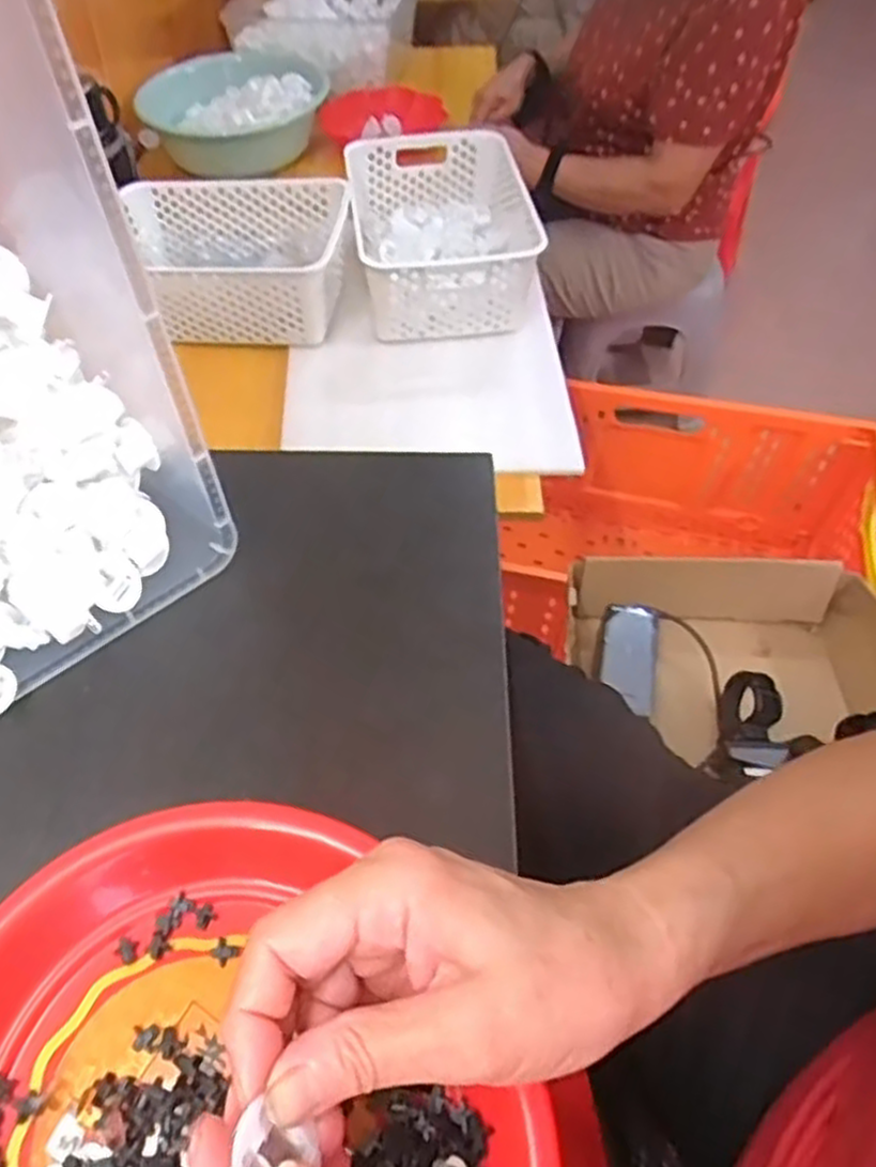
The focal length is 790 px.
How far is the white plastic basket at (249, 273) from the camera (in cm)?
98.2
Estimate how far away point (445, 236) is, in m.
0.936
